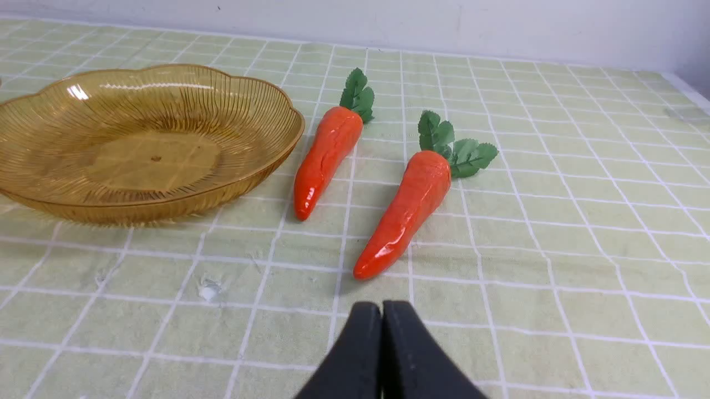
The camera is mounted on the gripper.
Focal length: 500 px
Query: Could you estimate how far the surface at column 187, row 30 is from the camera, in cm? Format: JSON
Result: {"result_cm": 70.7}
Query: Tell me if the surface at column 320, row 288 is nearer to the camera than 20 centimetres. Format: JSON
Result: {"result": false}
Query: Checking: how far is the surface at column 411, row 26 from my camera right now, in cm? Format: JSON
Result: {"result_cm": 70.6}
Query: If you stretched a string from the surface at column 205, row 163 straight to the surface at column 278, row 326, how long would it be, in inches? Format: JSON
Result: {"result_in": 7.6}
